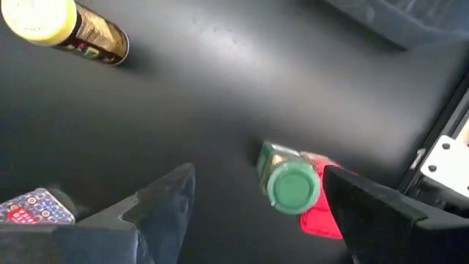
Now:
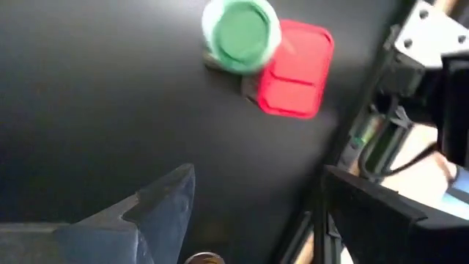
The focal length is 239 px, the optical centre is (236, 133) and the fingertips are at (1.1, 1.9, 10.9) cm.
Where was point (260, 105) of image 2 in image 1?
[300, 227]
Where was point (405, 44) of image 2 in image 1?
[430, 169]
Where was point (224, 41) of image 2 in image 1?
[280, 194]
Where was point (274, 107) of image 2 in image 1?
[311, 228]
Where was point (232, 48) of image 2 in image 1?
[285, 198]
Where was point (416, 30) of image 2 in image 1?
[441, 158]
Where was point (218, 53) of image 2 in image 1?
[275, 201]
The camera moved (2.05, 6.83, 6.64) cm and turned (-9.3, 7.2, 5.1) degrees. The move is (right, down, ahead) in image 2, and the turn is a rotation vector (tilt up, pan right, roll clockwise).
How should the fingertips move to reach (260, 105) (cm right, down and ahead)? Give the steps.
Match in image 1: (300, 227)
Lens distortion: small
With the camera's turn undone = (300, 227) rotated by (9.3, -7.2, -5.1) degrees = (272, 179)
Shift in y = 179 - 105 = 74 px
Pixels from centre = 179 - 133 = 46 px
Depth = (focal length * move down - pixels from centre * move ahead) / shift = (239 * 6.83 - 46 * 6.64) / 74 = (1632.37 - 305.44) / 74 = 1326.93 / 74 = 17.9 cm
Right of the camera = (x - centre x) * depth / focal length = (260 - 236) * 17.9 / 239 = 1.8 cm
Down from the camera = (y - centre y) * depth / focal length = (105 - 133) * 17.9 / 239 = -2.1 cm
From the fingertips = (right, down, depth) - fingertips = (1.8, -2.1, 17.9) - (1.1, 1.9, 10.9) = (0.7, -4.0, 7.0) cm
Would closing now pinch that exact spot? no
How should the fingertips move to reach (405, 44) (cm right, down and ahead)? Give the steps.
Match in image 1: (430, 169)
Lens distortion: small
With the camera's turn undone = (430, 169) rotated by (9.3, -7.2, -5.1) degrees = (384, 114)
Shift in y = 114 - 44 = 70 px
Pixels from centre = 114 - 133 = -19 px
Depth = (focal length * move down - pixels from centre * move ahead) / shift = (239 * 6.83 - (-19) * 6.64) / 70 = (1632.37 - (-126.16)) / 70 = 1758.53 / 70 = 25.1 cm
Right of the camera: about 18.0 cm
Down from the camera: about -9.5 cm
From the fingertips = (right, down, depth) - fingertips = (18.0, -9.5, 25.1) - (1.1, 1.9, 10.9) = (16.9, -11.4, 14.2) cm
Would closing now pinch that exact spot? no
